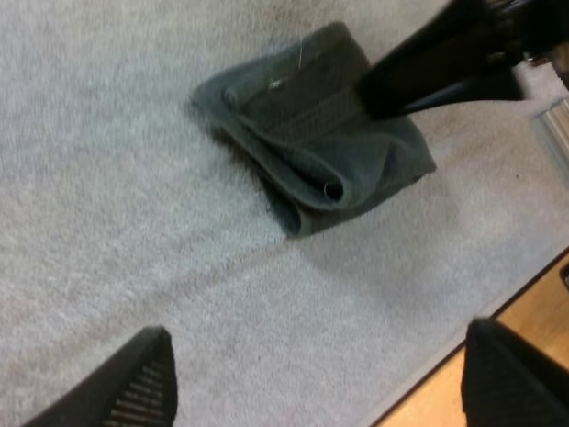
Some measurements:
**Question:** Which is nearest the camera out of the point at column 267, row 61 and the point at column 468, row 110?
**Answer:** point at column 267, row 61

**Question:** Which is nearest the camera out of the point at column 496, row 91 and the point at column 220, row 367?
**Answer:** point at column 496, row 91

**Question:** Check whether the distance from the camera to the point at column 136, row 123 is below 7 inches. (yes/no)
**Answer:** no

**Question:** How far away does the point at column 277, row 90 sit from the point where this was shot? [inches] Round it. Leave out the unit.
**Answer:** 17

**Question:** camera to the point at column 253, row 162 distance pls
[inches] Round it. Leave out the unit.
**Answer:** 16

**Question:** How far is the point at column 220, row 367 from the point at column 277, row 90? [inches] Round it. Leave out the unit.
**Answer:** 8

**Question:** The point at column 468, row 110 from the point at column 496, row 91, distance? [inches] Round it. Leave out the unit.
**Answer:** 11

